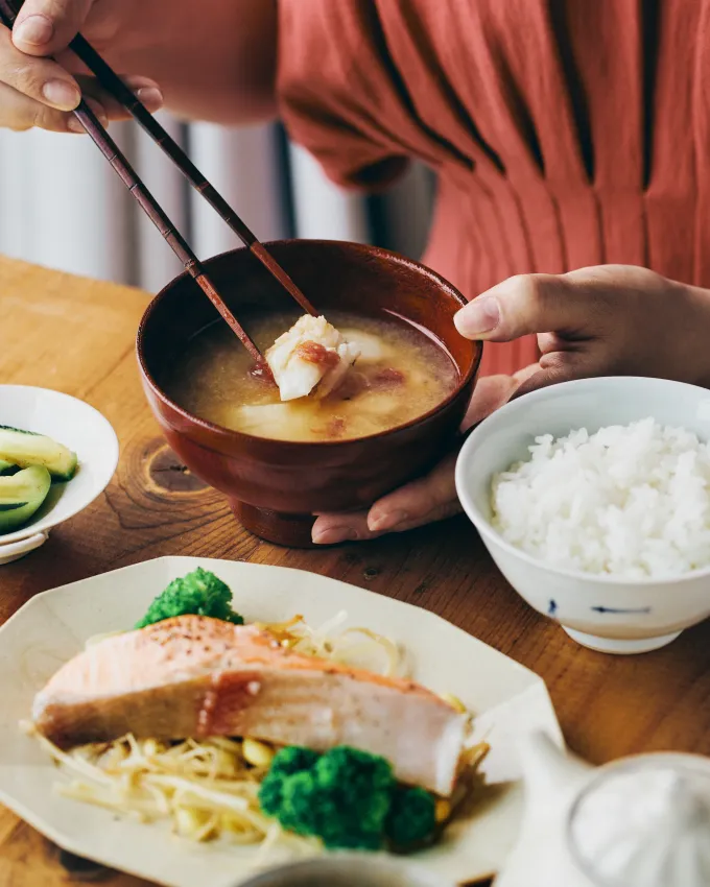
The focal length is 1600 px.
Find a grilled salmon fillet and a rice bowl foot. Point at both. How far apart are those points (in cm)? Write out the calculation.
Grilled salmon fillet: pixel (245, 697), depth ≈ 49.2 cm
Rice bowl foot: pixel (621, 643), depth ≈ 53.3 cm
Offset across the image ≈ 12.3 cm
Depth offset = 53.3 − 49.2 = 4.1 cm
Distance = √(offset across the image² + depth offset²) = √(12.3² + 4.1²) = 13.0 cm
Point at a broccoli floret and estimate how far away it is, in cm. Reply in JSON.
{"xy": [342, 798], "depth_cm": 46.1}
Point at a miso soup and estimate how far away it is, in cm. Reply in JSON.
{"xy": [338, 415], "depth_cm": 57.0}
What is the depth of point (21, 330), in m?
0.72
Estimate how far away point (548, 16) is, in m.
0.67
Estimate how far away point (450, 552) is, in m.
0.58
